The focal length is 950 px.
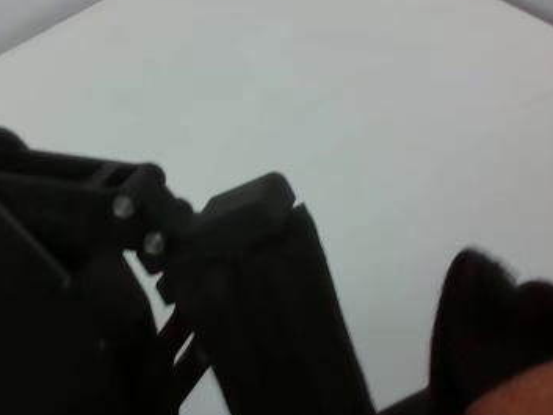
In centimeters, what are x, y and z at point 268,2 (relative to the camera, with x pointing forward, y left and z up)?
(66.4, 0.6, 14.1)

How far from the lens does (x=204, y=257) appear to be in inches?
7.71

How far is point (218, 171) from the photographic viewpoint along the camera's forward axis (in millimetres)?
546

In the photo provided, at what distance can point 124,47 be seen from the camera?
0.66m

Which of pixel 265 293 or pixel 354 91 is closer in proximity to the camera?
pixel 265 293

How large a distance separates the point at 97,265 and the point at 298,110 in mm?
375

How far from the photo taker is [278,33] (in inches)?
24.96

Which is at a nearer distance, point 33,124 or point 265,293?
point 265,293

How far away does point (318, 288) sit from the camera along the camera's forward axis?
19.7cm

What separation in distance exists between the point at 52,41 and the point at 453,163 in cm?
32.7

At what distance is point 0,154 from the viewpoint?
0.21m

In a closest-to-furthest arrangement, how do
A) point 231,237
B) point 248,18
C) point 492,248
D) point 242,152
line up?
point 231,237
point 492,248
point 242,152
point 248,18

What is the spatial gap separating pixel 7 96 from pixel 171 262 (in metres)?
0.49

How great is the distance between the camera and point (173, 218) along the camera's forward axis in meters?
0.20

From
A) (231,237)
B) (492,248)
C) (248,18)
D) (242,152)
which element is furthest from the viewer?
(248,18)

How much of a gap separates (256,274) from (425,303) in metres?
0.26

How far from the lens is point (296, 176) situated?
1.735 feet

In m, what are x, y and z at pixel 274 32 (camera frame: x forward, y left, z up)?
(0.637, 0.001, 0.116)

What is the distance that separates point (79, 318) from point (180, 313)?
2.2 centimetres

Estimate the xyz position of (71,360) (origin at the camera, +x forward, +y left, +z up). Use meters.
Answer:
(0.209, 0.046, -0.034)

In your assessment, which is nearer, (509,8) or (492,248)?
(492,248)

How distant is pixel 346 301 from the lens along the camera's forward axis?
1.499ft

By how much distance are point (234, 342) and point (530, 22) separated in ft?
1.44
